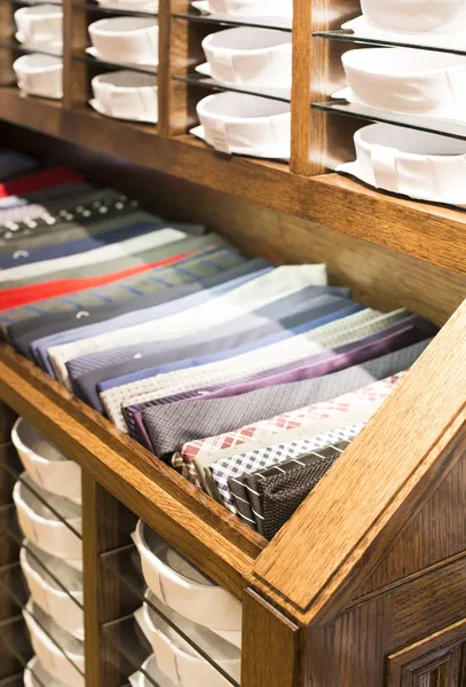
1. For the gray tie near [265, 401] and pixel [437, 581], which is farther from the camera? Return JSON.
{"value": "gray tie near [265, 401]"}
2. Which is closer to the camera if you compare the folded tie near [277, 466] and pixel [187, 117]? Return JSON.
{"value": "folded tie near [277, 466]"}
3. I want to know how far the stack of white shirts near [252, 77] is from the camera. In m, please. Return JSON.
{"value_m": 1.77}
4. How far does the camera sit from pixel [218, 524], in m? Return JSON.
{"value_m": 1.58}
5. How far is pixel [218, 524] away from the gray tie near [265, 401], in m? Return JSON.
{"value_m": 0.22}
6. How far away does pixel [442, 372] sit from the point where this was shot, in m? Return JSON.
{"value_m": 1.45}
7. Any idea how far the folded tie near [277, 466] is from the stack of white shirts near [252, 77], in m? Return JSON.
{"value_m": 0.50}
